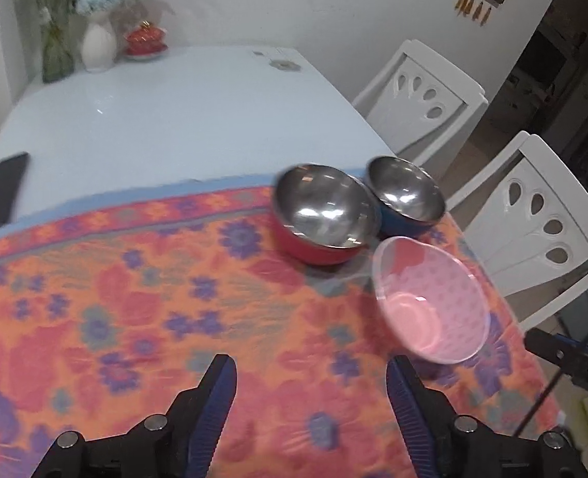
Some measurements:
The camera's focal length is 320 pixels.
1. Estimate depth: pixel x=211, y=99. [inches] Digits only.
22.3
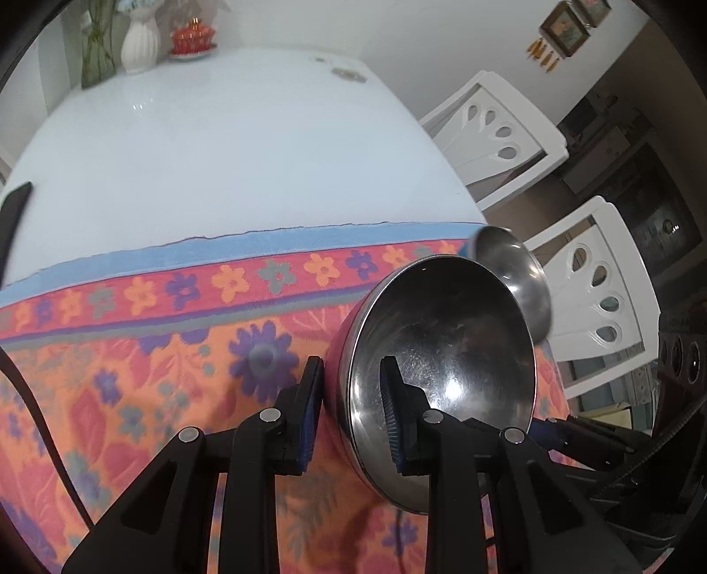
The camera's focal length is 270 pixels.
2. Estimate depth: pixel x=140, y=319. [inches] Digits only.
6.1
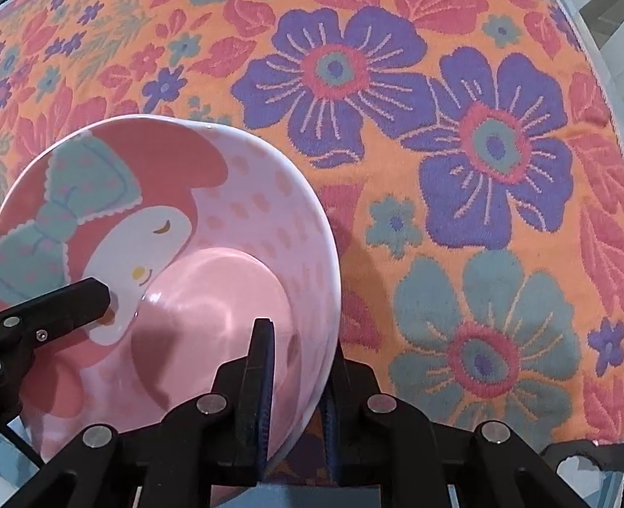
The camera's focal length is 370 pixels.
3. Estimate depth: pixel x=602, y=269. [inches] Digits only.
5.8
